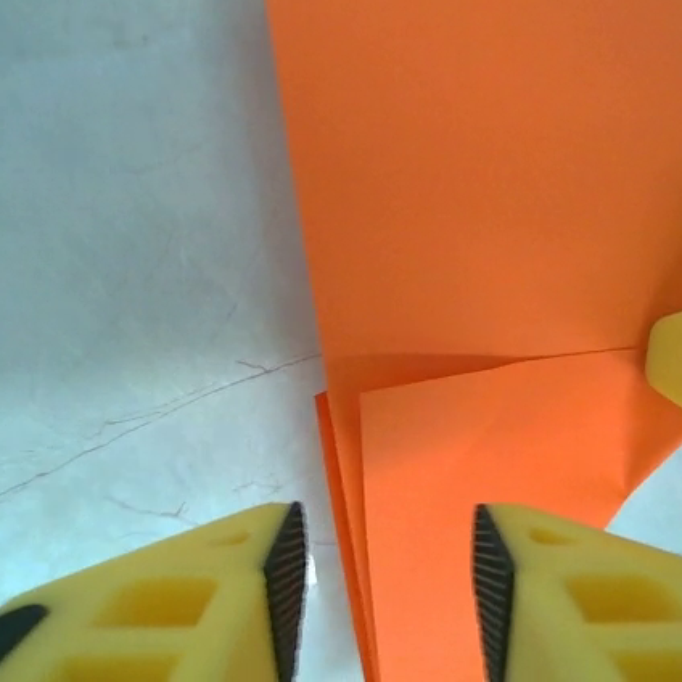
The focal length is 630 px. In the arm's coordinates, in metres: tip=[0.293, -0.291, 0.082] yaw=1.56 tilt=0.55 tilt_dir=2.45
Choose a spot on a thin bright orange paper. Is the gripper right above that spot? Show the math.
Thin bright orange paper: at (518, 87)
Going straight down, the gripper lands at: (290, 432)
Error right in the picture ≈ 0.048 m
Error up in the picture ≈ 0.081 m
Picture right, in the arm's axes = (cos(yaw), sin(yaw)) = (cos(1.56), sin(1.56)) = (0.011, 1.000)
Picture up, in the arm's axes = (-sin(yaw), cos(yaw)) = (-1.000, 0.011)
Move = error right · picture right + error up · picture up = 0.048 · (0.011, 1.000) + 0.081 · (-1.000, 0.011) = (-0.080, 0.049) m
Target = tip + move = (0.293, -0.291) + (-0.080, 0.049) = (0.213, -0.242) m
Distance to move = √((-0.080)² + 0.049²) = 0.094 m
Lined up (within 0.02 m)? 0.094 ≥ 0.02, so no
